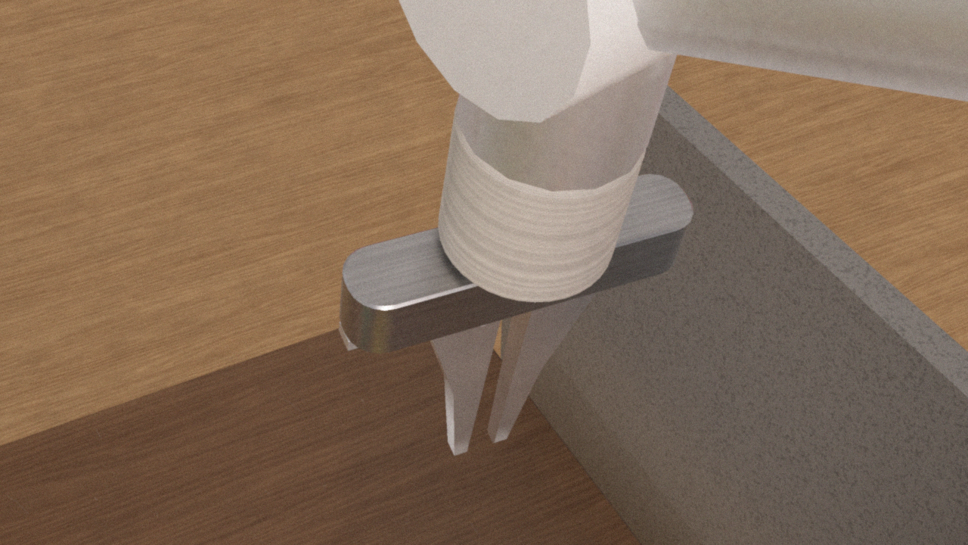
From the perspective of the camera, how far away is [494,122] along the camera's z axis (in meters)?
0.369

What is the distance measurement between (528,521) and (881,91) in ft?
7.071

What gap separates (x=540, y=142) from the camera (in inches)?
14.38

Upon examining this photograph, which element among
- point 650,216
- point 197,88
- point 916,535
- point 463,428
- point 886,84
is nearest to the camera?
point 886,84

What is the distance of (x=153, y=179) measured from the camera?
2.496 m

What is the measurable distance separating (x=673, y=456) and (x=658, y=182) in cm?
42.1

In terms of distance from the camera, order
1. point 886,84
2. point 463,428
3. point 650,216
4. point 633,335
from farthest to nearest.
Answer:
1. point 633,335
2. point 463,428
3. point 650,216
4. point 886,84

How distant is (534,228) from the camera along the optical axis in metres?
0.392

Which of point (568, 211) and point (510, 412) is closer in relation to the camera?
point (568, 211)

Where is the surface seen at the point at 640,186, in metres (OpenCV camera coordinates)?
(0.054, -0.030, 0.460)

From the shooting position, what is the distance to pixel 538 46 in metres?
0.315

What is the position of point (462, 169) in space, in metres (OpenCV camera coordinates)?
(-0.006, -0.030, 0.394)

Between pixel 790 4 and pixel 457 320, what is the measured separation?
194 mm

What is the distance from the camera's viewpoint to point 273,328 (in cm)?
220.3

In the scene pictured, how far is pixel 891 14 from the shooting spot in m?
0.253

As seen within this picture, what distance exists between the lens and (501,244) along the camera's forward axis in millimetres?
401

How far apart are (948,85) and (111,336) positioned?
205.2 cm

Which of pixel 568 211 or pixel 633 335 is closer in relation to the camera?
pixel 568 211

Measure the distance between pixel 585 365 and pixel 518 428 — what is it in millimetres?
81

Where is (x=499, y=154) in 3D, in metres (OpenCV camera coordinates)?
(0.004, -0.033, 0.375)

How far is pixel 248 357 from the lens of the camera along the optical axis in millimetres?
2152

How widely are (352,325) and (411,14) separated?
0.117m

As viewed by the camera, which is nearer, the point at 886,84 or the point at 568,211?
the point at 886,84
